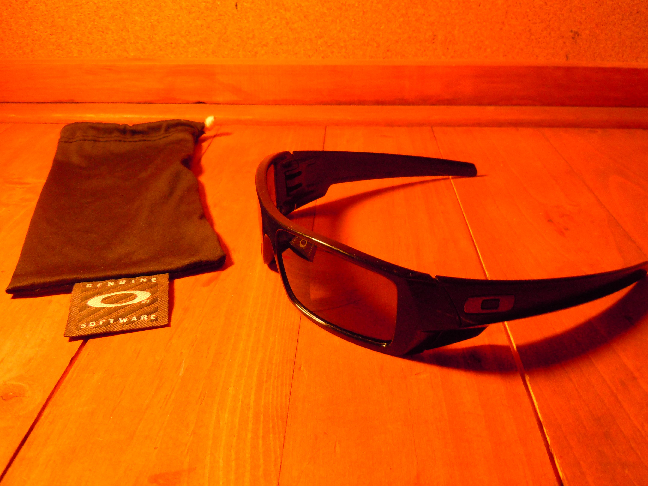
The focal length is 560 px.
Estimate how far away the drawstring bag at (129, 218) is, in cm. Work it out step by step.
Edges: (19, 257), (225, 256)
Physical size: about 12.2 cm
Size in the image = sqrt((225 - 19)^2 + (257 - 256)^2) = 206 px
Depth = focal length * physical size / size in the image = 560 * 12.2 / 206 = 33.2 cm
